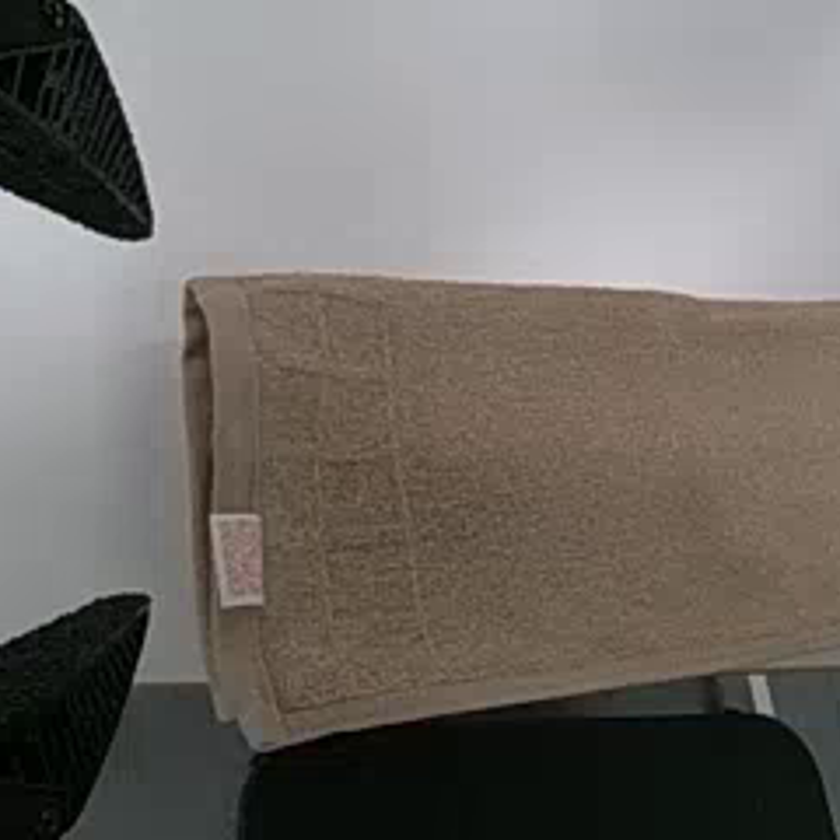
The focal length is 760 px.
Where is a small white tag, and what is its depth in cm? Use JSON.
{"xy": [239, 561], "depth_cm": 24.6}
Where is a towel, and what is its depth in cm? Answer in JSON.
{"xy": [579, 474], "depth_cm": 30.7}
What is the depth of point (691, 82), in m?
0.464
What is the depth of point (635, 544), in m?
0.301
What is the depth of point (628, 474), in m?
0.315
